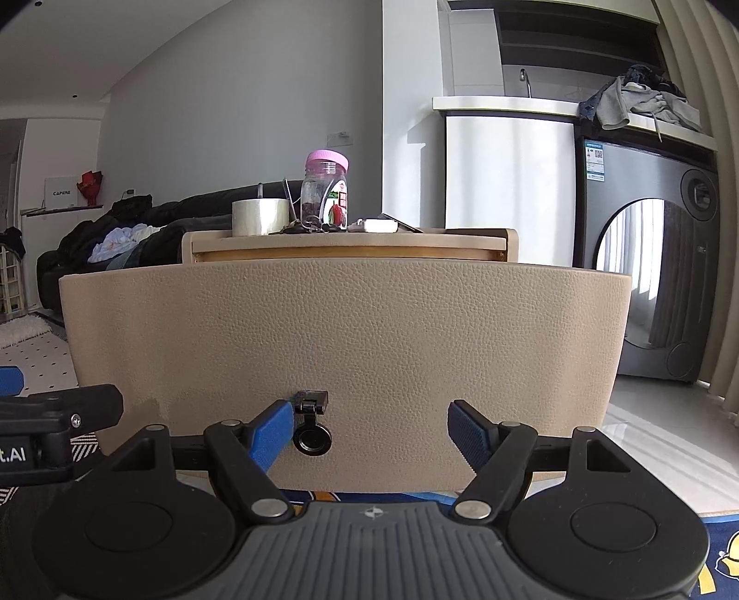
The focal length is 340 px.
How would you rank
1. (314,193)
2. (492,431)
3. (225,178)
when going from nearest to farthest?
1. (492,431)
2. (314,193)
3. (225,178)

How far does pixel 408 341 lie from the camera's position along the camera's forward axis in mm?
188

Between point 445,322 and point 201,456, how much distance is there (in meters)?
0.140

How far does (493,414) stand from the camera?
0.658 ft

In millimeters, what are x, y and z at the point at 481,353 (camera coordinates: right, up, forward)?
(64, -15, 190)

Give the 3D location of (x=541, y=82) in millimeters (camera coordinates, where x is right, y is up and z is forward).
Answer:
(902, 1289, 1300)

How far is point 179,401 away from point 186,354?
36 mm

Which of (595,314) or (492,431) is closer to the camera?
(492,431)

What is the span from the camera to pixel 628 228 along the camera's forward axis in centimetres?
85.6

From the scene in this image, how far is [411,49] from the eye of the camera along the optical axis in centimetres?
109.7

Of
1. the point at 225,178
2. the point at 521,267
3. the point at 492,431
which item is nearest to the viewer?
the point at 492,431

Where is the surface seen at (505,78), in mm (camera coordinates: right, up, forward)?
(688, 1257, 1299)

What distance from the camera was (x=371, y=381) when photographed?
0.195 m

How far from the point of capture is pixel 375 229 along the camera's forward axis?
1.361 ft

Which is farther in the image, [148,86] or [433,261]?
[148,86]

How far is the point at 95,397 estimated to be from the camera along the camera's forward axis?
108mm

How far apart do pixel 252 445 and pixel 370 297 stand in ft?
0.351

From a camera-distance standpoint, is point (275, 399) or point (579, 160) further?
point (579, 160)

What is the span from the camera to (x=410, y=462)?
0.211m

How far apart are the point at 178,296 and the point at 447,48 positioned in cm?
167.4

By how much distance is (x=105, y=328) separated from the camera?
187mm

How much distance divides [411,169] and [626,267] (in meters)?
0.883

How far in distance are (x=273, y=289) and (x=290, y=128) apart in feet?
7.229
